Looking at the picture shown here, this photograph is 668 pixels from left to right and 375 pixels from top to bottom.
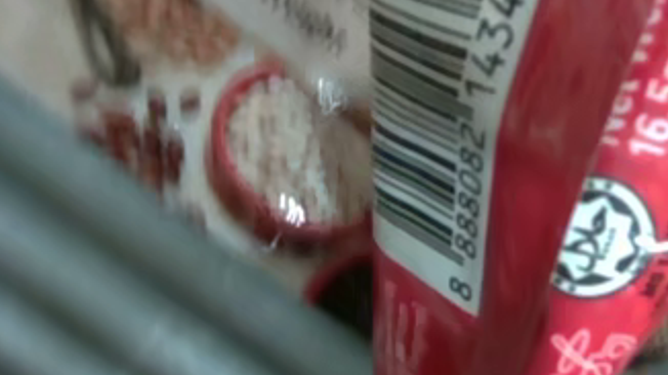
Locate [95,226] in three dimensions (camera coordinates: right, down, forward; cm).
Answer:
(-3.6, 0.6, 10.7)

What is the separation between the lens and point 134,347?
0.110 meters

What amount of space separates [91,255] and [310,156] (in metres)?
0.037

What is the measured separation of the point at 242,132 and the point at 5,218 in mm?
39

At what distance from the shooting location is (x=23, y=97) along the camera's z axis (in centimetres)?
10.4

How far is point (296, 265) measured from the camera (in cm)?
10.4

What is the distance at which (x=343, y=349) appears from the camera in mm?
107

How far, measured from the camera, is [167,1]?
0.099m

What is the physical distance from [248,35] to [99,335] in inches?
2.08

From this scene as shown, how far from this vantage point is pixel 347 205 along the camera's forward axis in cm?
10.1

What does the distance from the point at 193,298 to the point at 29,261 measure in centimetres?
2.5

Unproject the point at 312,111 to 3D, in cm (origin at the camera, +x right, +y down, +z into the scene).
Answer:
(-0.3, -1.1, 10.0)

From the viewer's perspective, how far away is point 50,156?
105 mm

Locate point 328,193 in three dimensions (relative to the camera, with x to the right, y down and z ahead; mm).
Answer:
(0, 1, 101)

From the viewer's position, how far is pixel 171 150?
4.07 inches

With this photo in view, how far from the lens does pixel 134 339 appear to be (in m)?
0.110

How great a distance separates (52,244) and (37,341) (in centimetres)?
1.7
